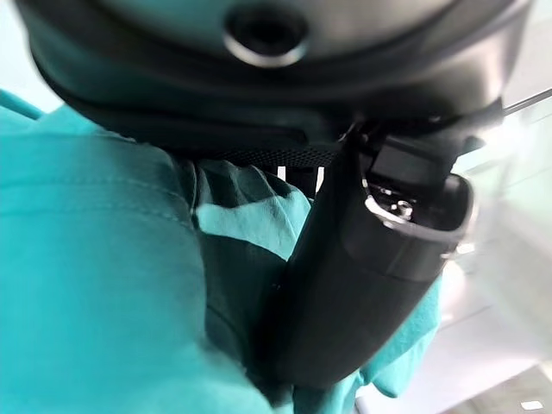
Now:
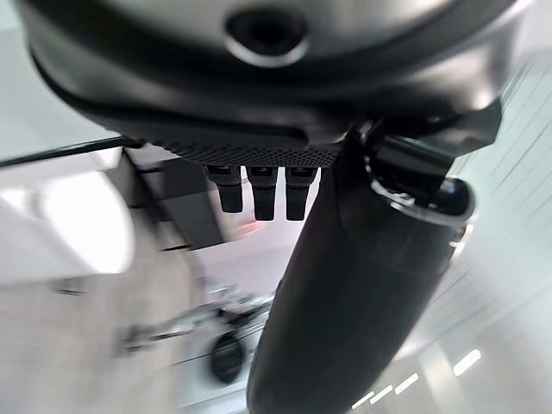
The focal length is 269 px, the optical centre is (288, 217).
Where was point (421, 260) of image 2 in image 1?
on the gripper
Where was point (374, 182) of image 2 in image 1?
moved
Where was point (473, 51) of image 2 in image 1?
on the gripper
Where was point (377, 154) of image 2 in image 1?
on the gripper
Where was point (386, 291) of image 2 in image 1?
on the gripper
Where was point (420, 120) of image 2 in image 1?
on the gripper
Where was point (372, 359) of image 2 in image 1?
on the gripper
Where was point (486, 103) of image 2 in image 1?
on the gripper
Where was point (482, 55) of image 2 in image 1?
on the gripper
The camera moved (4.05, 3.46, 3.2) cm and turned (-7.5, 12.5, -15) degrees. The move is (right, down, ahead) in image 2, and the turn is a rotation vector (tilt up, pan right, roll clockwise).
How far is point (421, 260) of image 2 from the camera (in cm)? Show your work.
Match in image 1: it moves with the camera, so can't triangulate
Depth ≈ 6.7 cm
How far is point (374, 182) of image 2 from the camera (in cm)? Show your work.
Match in image 1: it moved, so can't triangulate
Depth ≈ 6.4 cm
